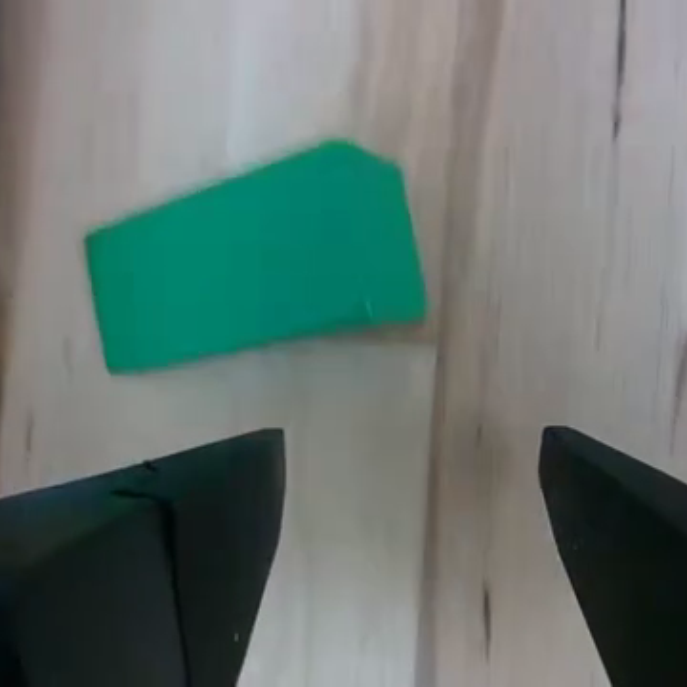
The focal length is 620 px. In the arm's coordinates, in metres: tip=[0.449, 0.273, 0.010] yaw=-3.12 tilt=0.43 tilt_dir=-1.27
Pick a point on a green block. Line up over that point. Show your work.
Green block: at (258, 252)
Going straight down, the gripper lands at: (416, 452)
Gap right in the picture: about -0.027 m
Gap up in the picture: about 0.037 m
Picture right, in the arm's axes = (cos(yaw), sin(yaw)) = (cos(-3.12), sin(-3.12)) = (-1.000, -0.022)
Picture up, in the arm's axes = (-sin(yaw), cos(yaw)) = (0.022, -1.000)
Move = gap right * picture right + gap up * picture up = -0.027 * (-1.000, -0.022) + 0.037 * (0.022, -1.000) = (0.028, -0.036) m
New position = tip + move = (0.449, 0.273) + (0.028, -0.036) = (0.477, 0.237) m
Distance to move = sqrt(0.028^2 + (-0.036)^2) = 0.046 m
Lined up before the move (within 0.02 m)? 0.046 >= 0.02, so no
